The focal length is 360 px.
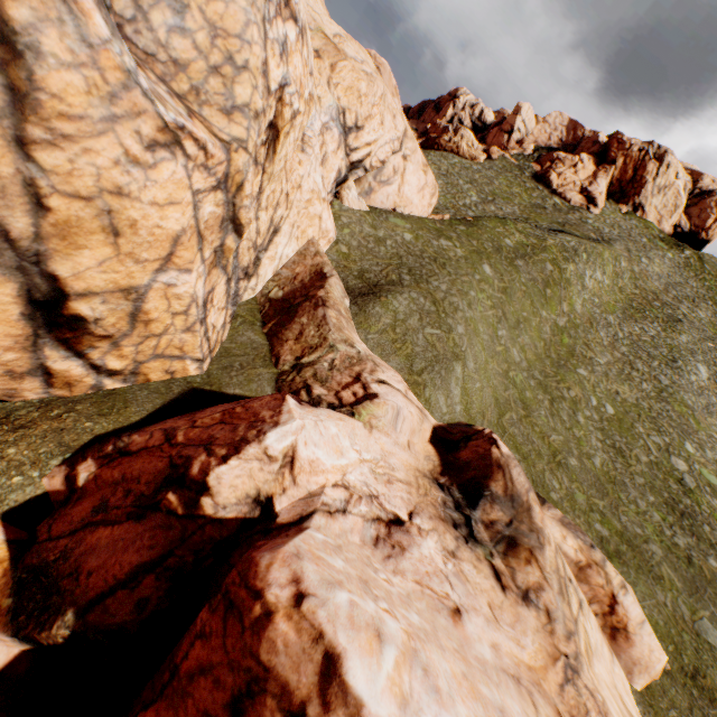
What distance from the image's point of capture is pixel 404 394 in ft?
53.8

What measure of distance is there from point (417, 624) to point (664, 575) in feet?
62.4

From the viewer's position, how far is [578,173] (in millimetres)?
62031

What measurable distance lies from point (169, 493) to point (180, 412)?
503cm

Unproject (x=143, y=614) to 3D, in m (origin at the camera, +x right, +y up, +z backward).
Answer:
(-4.42, -5.28, -7.39)

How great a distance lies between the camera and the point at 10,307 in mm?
9297

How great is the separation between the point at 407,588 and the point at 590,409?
2453 centimetres

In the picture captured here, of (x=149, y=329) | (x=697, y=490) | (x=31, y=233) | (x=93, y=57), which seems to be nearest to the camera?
(x=93, y=57)

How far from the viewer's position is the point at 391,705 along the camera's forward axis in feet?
16.4

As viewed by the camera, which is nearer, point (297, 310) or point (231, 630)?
point (231, 630)

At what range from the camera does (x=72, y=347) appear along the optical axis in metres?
11.1

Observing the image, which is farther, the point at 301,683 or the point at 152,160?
the point at 152,160

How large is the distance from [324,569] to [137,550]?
4.47 m

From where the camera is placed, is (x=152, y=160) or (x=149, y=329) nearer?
(x=152, y=160)

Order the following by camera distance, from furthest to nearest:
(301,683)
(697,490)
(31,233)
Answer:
(697,490) > (31,233) > (301,683)

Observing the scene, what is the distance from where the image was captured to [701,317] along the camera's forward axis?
4775cm

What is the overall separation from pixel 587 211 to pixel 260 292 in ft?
205

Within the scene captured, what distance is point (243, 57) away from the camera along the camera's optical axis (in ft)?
33.7

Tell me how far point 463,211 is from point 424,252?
86.4 ft

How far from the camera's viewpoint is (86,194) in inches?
339

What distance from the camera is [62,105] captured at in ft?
24.2

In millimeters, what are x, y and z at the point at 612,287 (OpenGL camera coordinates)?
(29794, 8353, -42094)

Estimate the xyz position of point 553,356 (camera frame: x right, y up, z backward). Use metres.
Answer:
(16.04, 0.14, -29.41)
